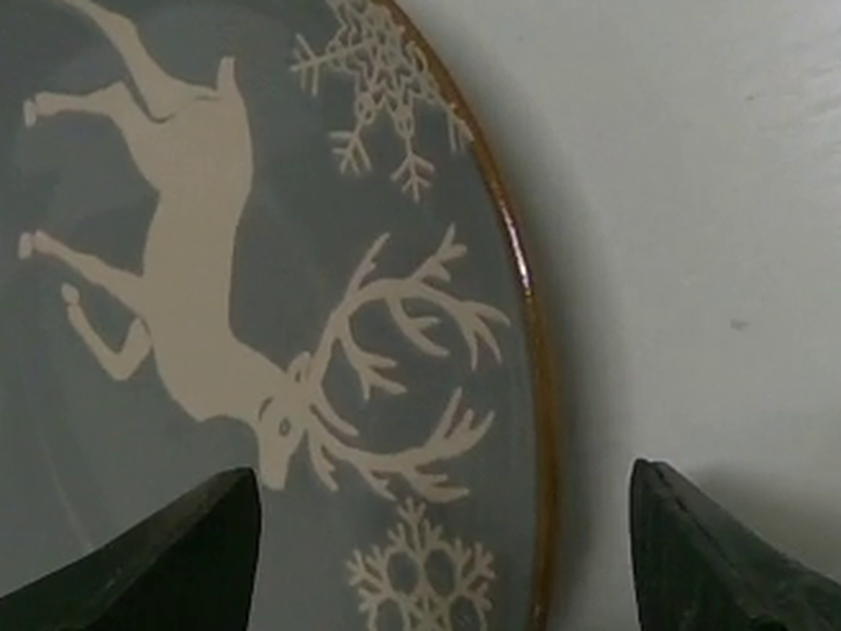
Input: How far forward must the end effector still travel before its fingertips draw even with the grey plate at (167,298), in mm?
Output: 73
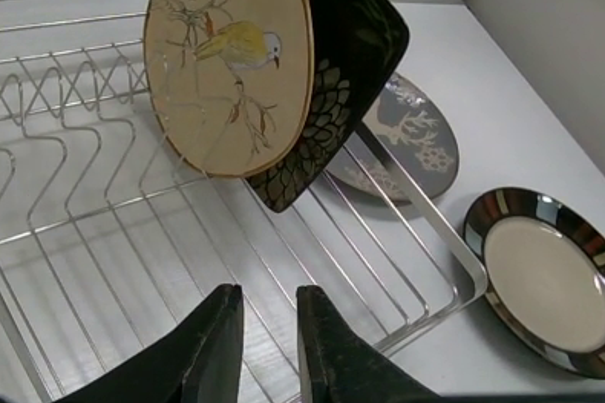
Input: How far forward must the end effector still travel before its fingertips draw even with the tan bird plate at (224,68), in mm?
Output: 323
